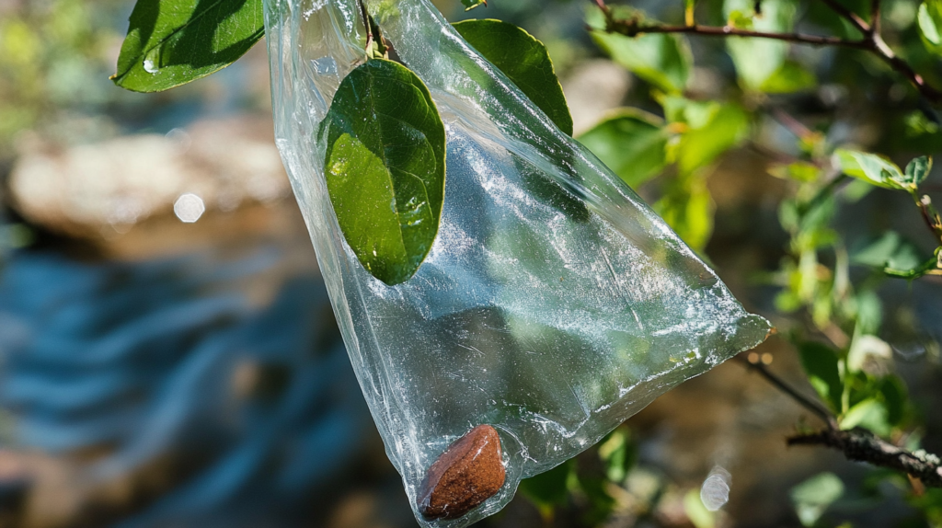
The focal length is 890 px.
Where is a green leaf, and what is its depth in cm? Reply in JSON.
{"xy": [384, 166], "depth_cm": 18.9}
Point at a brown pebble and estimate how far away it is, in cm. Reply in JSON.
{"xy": [463, 476], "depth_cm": 20.7}
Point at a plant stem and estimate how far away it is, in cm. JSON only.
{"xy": [790, 392], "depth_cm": 28.7}
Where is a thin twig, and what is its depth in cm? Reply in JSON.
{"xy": [735, 32], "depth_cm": 26.0}
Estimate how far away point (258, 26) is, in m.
0.213
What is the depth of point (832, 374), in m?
0.282
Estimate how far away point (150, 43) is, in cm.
21.2
